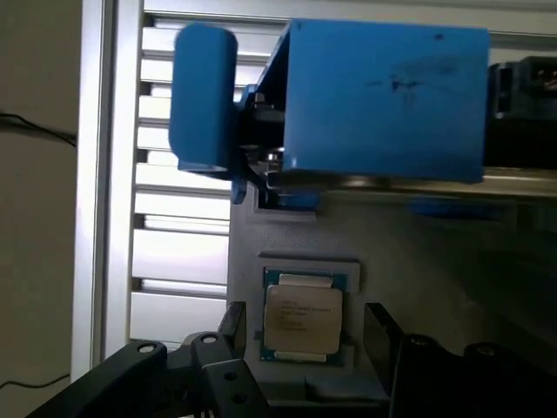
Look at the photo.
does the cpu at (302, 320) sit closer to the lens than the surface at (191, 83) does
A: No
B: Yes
A
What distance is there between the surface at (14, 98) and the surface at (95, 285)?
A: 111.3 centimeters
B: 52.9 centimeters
A
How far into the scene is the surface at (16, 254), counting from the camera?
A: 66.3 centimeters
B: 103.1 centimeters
B
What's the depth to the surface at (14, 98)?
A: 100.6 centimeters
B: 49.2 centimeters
A
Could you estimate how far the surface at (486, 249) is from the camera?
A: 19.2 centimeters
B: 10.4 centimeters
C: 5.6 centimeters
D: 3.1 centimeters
A
